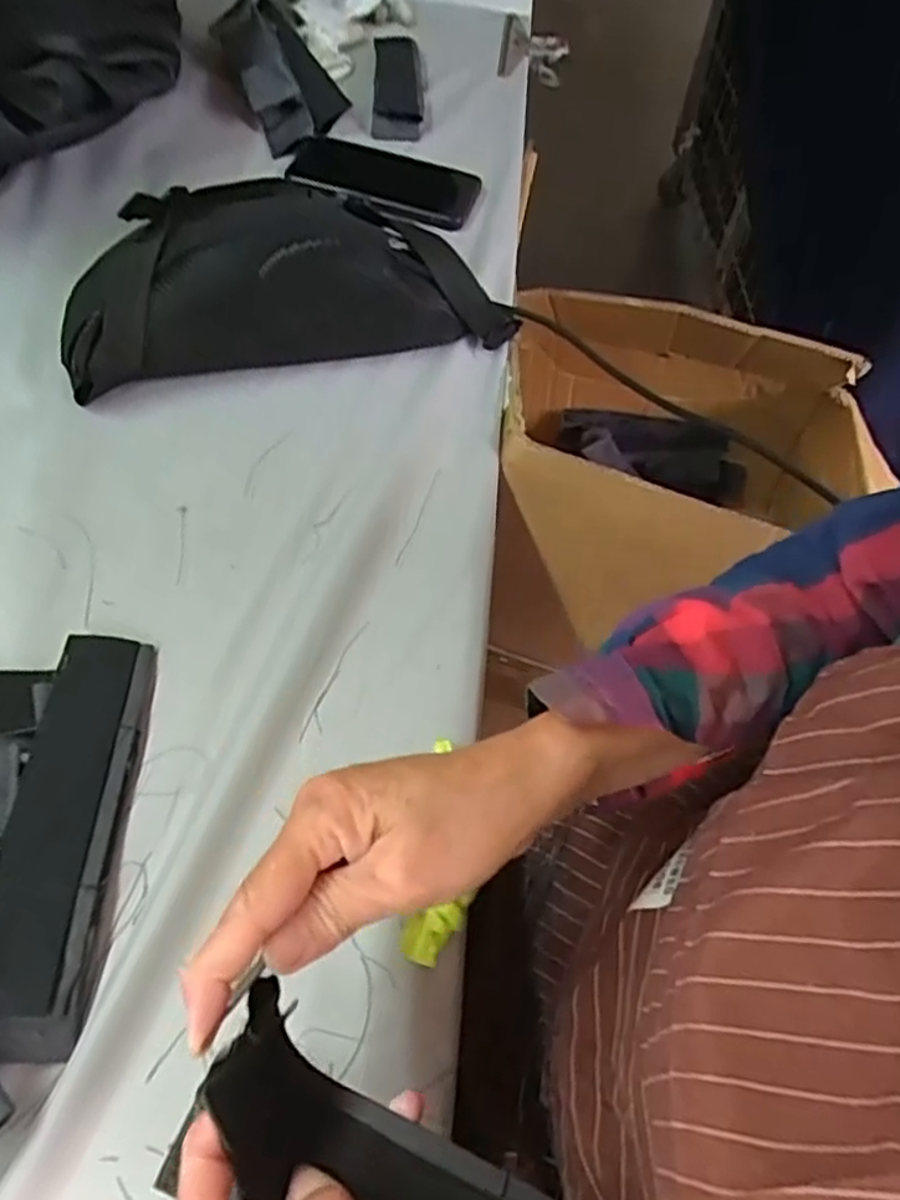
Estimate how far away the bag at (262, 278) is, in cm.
54.1
